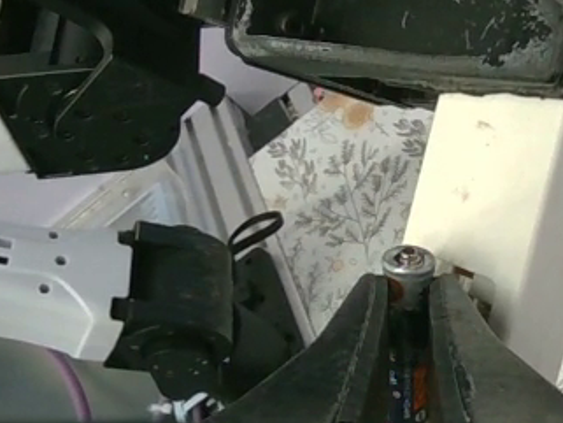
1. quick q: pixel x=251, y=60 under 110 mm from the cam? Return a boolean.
False
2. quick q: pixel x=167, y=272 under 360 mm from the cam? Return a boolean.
False
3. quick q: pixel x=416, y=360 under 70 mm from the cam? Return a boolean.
False
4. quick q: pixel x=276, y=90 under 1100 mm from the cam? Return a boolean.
True
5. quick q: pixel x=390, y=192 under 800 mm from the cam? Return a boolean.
True
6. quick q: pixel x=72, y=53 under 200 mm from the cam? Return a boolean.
False
